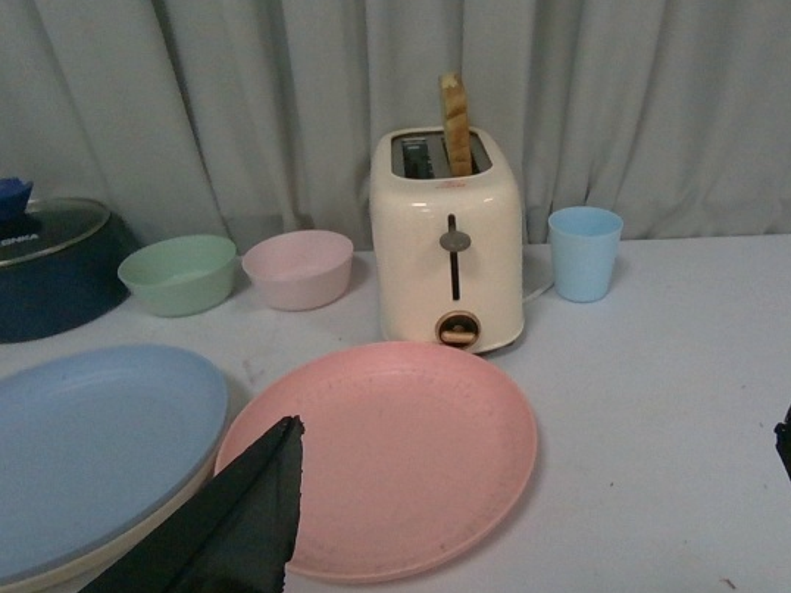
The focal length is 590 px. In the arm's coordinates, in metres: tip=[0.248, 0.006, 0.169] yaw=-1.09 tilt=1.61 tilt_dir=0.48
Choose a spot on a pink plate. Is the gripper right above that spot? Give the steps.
Pink plate: at (419, 434)
Going straight down, the gripper lands: below the image
Gap right in the image ≈ -0.058 m
Gap up in the image ≈ 0.278 m
Image right, in the arm's axes = (cos(yaw), sin(yaw)) = (cos(-1.09), sin(-1.09)) = (0.462, -0.887)
Image up, in the arm's axes = (-sin(yaw), cos(yaw)) = (0.887, 0.462)
Move = gap right × image right + gap up × image up = -0.058 × (0.462, -0.887) + 0.278 × (0.887, 0.462) = (0.220, 0.180) m
Target = tip + move = (0.248, 0.006) + (0.220, 0.180) = (0.468, 0.186) m
Distance to move = √(0.220² + 0.180²) = 0.284 m
Lined up (within 0.02 m)? 0.284 ≥ 0.02, so no
